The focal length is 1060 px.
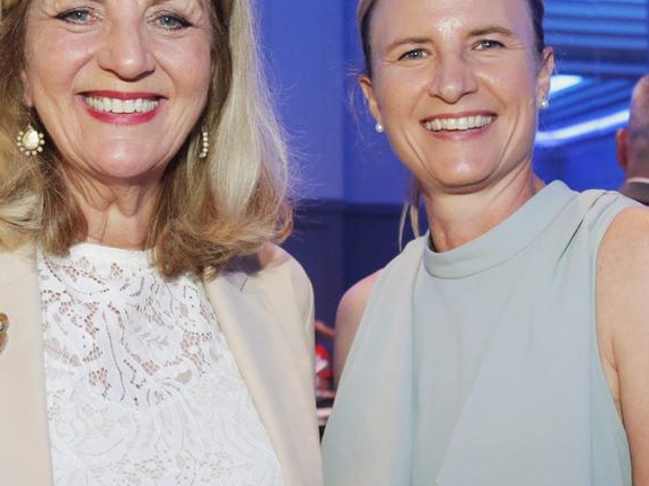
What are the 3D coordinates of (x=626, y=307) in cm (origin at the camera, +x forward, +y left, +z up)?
(140, -39, -8)

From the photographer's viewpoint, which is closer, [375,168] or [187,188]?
[187,188]

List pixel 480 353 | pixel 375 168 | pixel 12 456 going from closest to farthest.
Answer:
pixel 12 456
pixel 480 353
pixel 375 168

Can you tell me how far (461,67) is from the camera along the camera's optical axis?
1.56 m

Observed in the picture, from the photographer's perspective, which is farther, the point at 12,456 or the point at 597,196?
the point at 597,196

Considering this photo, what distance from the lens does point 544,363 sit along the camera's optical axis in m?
1.45

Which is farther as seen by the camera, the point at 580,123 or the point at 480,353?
the point at 580,123

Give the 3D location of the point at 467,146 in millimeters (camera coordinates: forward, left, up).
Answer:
(1575, -212, 144)

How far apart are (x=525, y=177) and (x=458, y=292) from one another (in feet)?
0.69

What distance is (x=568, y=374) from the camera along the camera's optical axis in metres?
1.42

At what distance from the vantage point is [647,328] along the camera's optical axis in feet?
4.51

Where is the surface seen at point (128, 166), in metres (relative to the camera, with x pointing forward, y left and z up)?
(1.55, 0.29, 0.11)

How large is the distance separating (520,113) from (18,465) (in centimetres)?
87

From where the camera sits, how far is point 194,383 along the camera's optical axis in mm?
1548

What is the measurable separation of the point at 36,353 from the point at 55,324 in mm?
96

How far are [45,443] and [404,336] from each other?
0.58m

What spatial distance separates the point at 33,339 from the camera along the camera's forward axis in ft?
4.62

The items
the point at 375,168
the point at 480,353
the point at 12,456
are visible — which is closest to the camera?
the point at 12,456

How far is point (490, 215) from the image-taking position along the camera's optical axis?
1647 millimetres

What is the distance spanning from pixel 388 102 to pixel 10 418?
721 millimetres

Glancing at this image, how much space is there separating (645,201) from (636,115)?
0.32m

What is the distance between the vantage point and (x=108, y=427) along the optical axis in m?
1.43

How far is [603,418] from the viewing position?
55.8 inches
